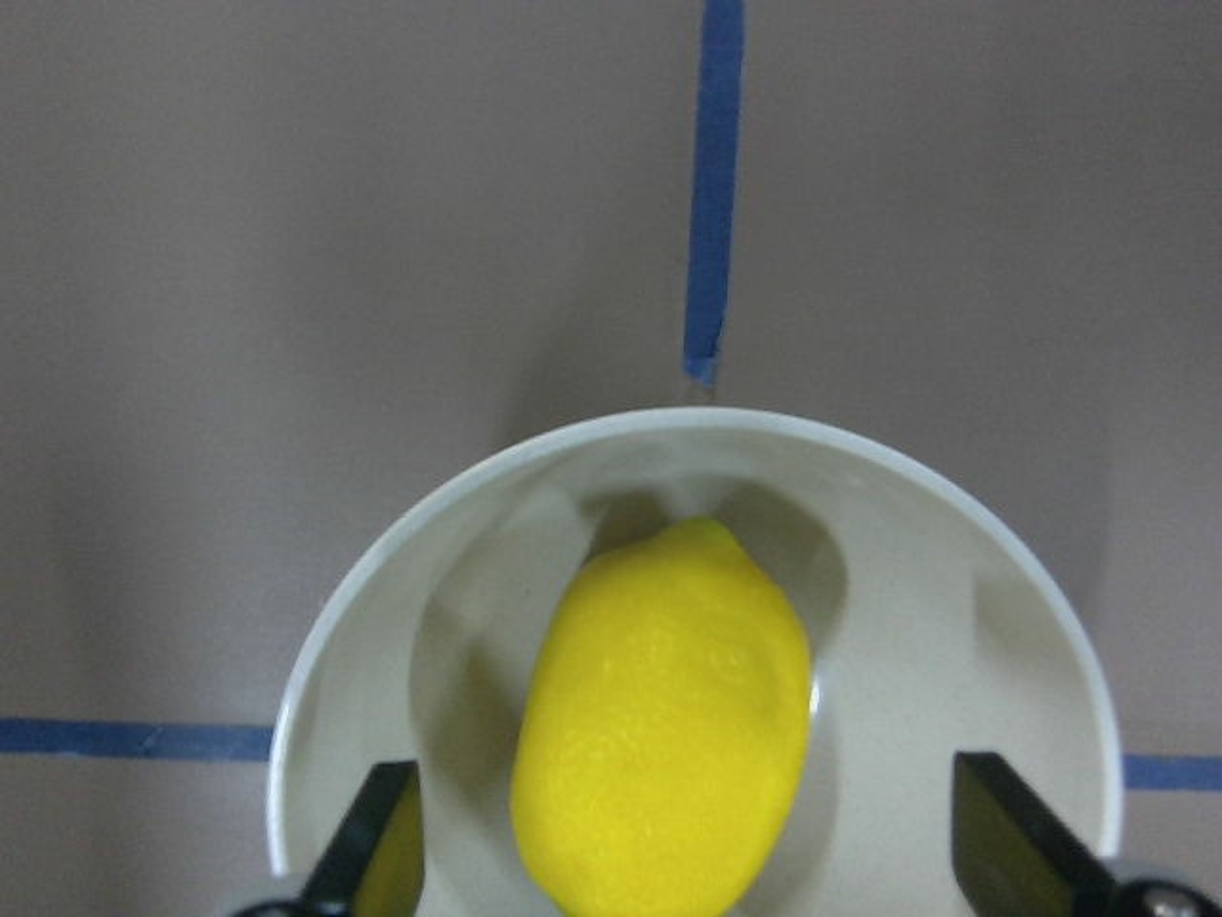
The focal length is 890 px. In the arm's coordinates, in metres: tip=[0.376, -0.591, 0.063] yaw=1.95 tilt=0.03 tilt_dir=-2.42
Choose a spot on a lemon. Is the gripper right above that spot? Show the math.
Lemon: at (669, 705)
Spot straight below the gripper: (678, 762)
Offset right in the picture: about -0.001 m
Offset up in the picture: about 0.010 m
Picture right, in the arm's axes = (cos(yaw), sin(yaw)) = (cos(1.95), sin(1.95)) = (-0.370, 0.929)
Picture up, in the arm's axes = (-sin(yaw), cos(yaw)) = (-0.929, -0.370)
Move = offset right * picture right + offset up * picture up = -0.001 * (-0.370, 0.929) + 0.010 * (-0.929, -0.370) = (-0.009, -0.005) m
Goal = tip + move = (0.376, -0.591) + (-0.009, -0.005) = (0.367, -0.596) m
Distance to move = sqrt((-0.009)^2 + (-0.005)^2) = 0.010 m
Lined up (within 0.02 m)? 0.010 < 0.02, so yes
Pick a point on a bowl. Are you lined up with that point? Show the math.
Bowl: at (948, 644)
Spot straight below the gripper: (678, 762)
Offset right in the picture: about 0.061 m
Offset up in the picture: about 0.012 m
Picture right, in the arm's axes = (cos(yaw), sin(yaw)) = (cos(1.95), sin(1.95)) = (-0.370, 0.929)
Picture up, in the arm's axes = (-sin(yaw), cos(yaw)) = (-0.929, -0.370)
Move = offset right * picture right + offset up * picture up = 0.061 * (-0.370, 0.929) + 0.012 * (-0.929, -0.370) = (-0.034, 0.052) m
Goal = tip + move = (0.376, -0.591) + (-0.034, 0.052) = (0.342, -0.539) m
Distance to move = sqrt((-0.034)^2 + 0.052^2) = 0.062 m
Lined up (within 0.02 m)? 0.062 >= 0.02, so no
